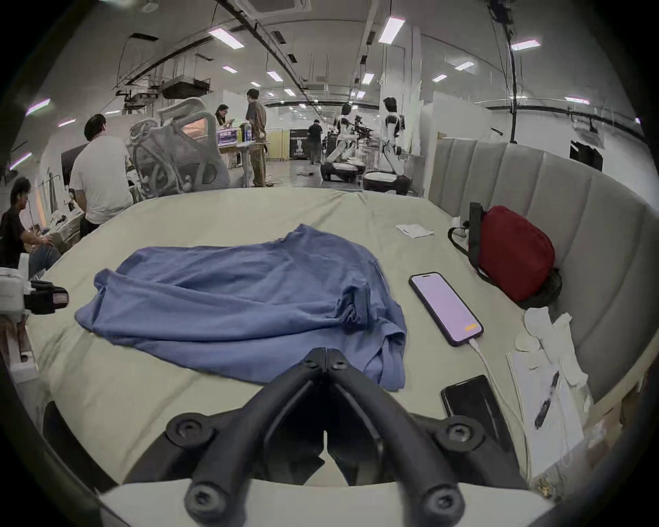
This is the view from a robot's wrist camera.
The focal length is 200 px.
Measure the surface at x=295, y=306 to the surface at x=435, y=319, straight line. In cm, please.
21.7 cm.

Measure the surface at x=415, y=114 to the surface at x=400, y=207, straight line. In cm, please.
332.6 cm.

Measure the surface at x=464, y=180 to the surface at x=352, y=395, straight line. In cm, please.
82.3 cm.

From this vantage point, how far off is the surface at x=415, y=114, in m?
2.611 m.

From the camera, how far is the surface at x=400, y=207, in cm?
73.7 cm.

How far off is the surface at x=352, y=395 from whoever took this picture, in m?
0.064 m.

